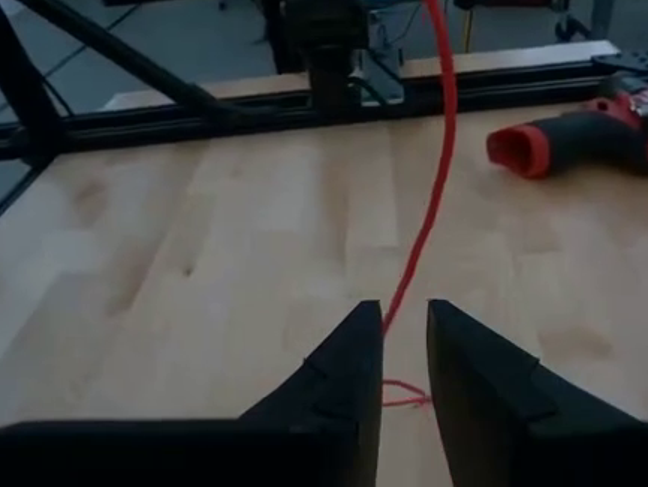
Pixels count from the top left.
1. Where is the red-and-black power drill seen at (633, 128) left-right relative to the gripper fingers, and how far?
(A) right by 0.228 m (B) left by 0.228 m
A
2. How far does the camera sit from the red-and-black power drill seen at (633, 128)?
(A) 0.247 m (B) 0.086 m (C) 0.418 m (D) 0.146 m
C
